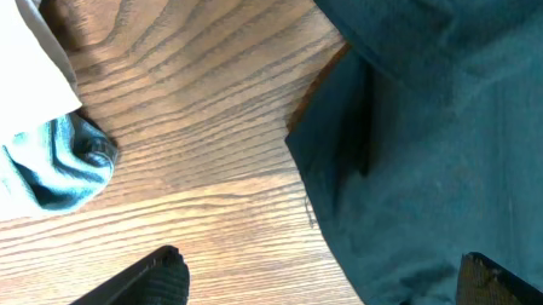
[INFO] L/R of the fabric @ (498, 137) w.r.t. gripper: right
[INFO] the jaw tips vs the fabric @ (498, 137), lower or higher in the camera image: lower
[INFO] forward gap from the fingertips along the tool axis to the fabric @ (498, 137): 4.5in
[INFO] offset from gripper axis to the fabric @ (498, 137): right 3.7in and down 0.9in
